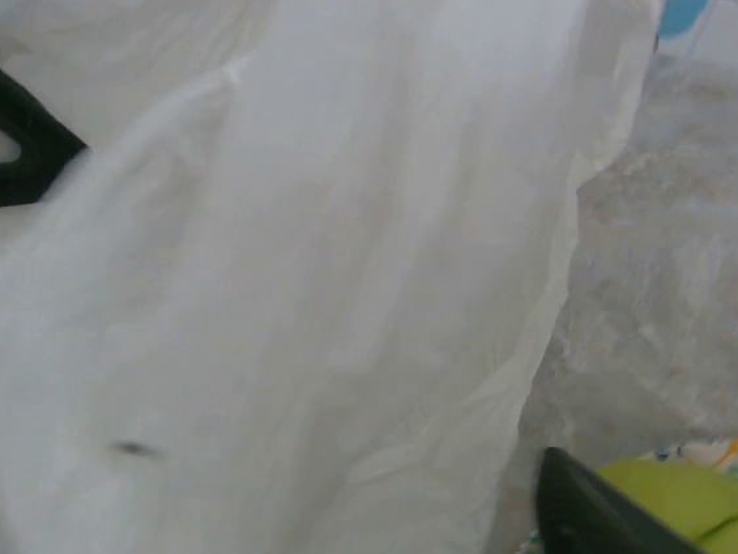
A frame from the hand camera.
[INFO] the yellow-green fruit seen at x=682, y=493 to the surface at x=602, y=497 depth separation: 7 cm.
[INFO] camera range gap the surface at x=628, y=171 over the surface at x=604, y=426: 11 cm.
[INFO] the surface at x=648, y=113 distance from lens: 37 cm.
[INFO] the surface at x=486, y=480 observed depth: 21 cm.
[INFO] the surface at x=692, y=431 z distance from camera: 22 cm.
